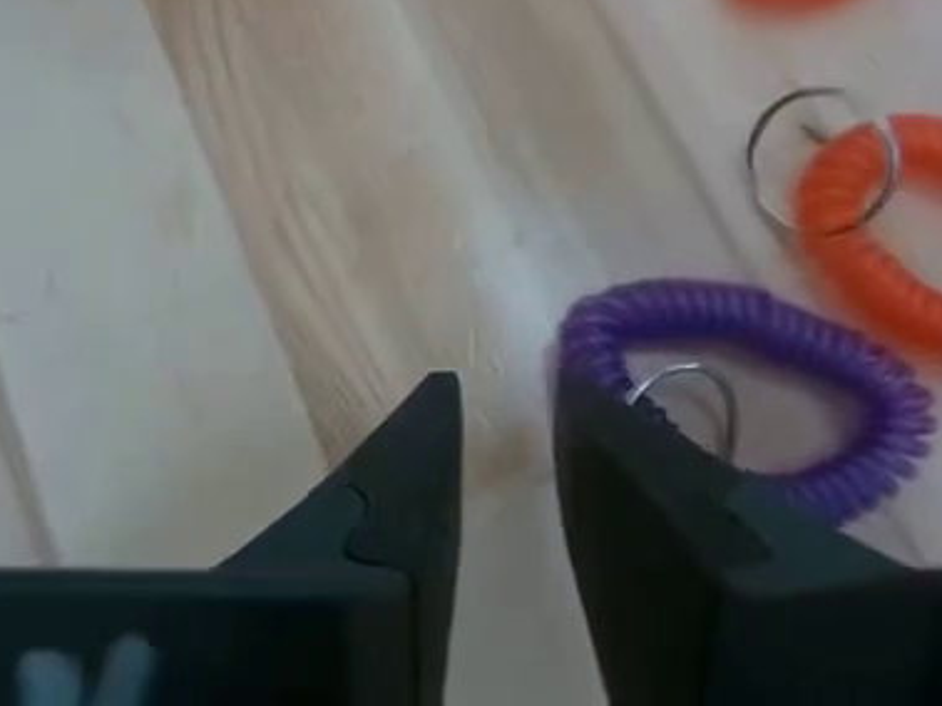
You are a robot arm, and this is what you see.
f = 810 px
Which side edge of the image, left or right, would the purple coiled spring keychain reach if pushed sideways along the longest route out?
left
Would the purple coiled spring keychain sit on the right once the photo is rotated through 180 degrees?
no
